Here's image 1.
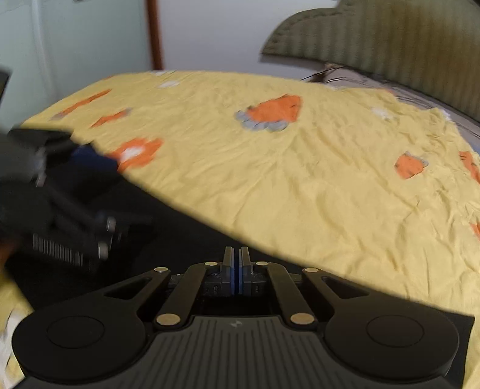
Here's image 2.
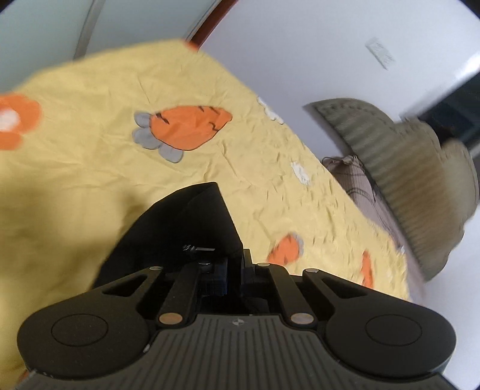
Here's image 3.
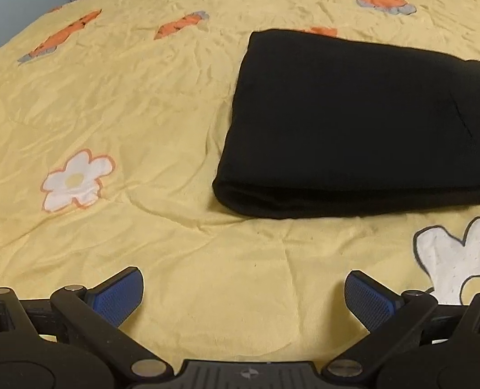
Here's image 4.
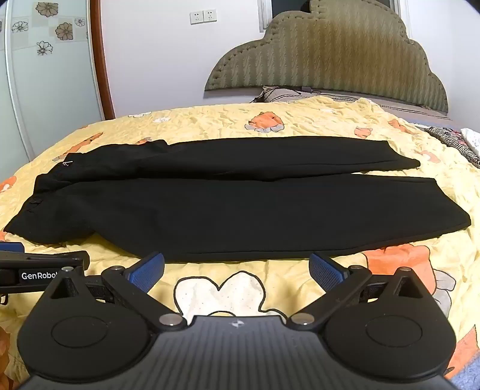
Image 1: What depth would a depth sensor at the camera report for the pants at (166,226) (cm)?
20.0 centimeters
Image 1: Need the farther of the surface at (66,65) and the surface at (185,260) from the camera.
The surface at (66,65)
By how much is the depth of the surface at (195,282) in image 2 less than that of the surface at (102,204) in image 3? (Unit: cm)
14.4 centimeters
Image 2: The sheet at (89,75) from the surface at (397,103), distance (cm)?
140.7 centimeters
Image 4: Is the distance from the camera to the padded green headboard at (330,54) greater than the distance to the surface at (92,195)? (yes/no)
Yes
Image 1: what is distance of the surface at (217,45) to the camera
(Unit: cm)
120.9 centimeters
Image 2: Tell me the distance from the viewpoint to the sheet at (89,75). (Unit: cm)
24.2 centimeters
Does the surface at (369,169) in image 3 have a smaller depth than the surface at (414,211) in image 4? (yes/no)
Yes
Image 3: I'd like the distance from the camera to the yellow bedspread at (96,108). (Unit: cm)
31.4 centimeters
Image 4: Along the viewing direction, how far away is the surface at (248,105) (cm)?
79.4 centimeters
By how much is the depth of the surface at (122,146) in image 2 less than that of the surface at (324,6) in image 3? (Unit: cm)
20.4 centimeters
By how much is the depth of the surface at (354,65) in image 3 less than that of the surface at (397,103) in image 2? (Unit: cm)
68.3 centimeters
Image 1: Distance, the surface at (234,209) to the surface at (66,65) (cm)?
121.0 centimeters
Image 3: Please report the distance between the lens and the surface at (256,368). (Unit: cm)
6.3 centimeters
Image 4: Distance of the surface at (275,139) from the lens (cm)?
44.2 centimeters
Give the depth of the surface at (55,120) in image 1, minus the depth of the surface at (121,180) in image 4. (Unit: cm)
12.0 centimeters
